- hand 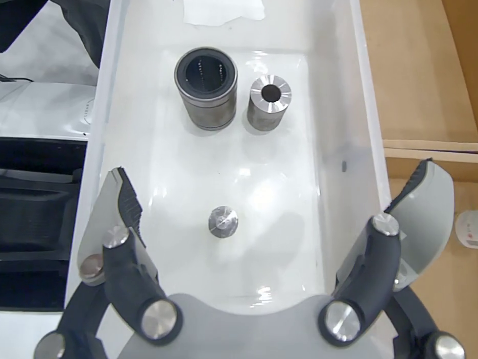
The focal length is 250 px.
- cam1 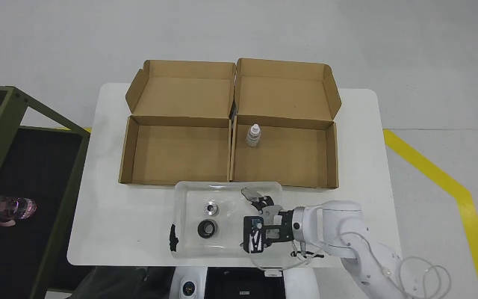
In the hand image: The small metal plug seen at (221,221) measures 0.9 in across.
